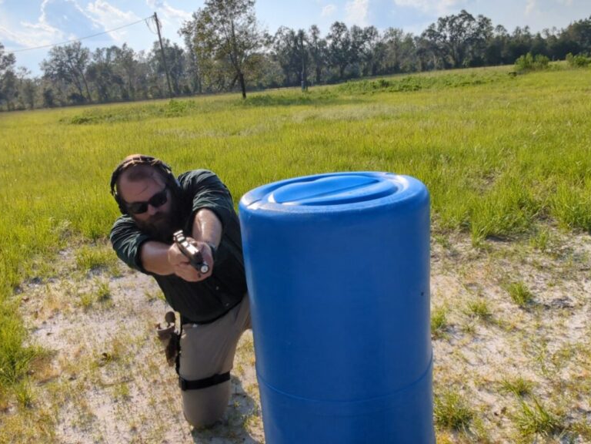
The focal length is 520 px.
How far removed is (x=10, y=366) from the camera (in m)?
3.04

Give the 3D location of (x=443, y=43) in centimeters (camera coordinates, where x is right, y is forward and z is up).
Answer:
(2159, 7390, 2596)

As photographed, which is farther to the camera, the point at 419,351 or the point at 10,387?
the point at 10,387

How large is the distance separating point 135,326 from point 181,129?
35.2 ft

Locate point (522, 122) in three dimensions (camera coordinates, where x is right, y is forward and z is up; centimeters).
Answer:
(391, 867, 172)

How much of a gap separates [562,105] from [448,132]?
3938mm

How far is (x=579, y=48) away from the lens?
57779 mm

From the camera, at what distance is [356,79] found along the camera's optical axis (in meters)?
55.9

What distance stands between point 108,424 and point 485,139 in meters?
6.30

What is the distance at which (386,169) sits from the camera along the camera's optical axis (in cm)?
619

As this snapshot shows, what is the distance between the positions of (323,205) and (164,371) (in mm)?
2001

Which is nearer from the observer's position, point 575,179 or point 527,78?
point 575,179

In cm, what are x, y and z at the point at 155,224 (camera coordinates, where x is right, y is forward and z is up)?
(-62, 235, -1)

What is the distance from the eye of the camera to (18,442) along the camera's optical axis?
249 centimetres

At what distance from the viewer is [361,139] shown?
8248 millimetres

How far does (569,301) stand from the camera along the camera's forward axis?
3114 millimetres

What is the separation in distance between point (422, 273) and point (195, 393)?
4.77ft

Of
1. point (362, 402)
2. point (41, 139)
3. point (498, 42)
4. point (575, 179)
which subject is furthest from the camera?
point (498, 42)

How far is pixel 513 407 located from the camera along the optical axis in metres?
2.31

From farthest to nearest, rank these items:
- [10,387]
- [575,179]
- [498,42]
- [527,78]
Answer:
[498,42]
[527,78]
[575,179]
[10,387]

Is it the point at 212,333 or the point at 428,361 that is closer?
the point at 428,361

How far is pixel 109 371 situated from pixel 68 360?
1.07 feet

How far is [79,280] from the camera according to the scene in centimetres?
426
